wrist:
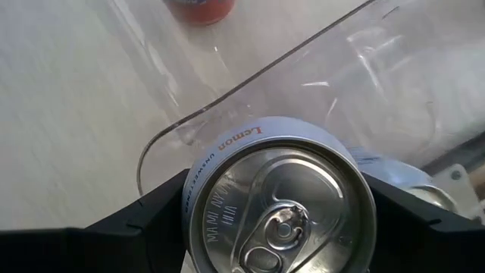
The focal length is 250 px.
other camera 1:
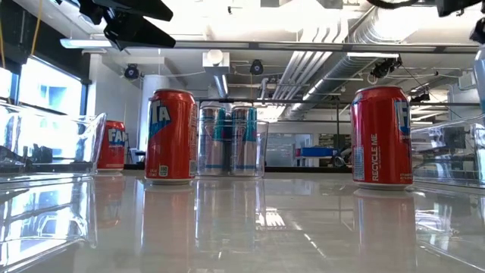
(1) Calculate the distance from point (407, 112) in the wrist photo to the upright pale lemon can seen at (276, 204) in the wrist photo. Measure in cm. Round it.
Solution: 24 centimetres.
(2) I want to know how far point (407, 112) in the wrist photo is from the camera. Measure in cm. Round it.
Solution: 25 centimetres.
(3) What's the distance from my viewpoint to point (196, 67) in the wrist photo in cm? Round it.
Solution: 23 centimetres.
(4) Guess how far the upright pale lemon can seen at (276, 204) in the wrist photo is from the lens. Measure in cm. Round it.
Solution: 7 centimetres.
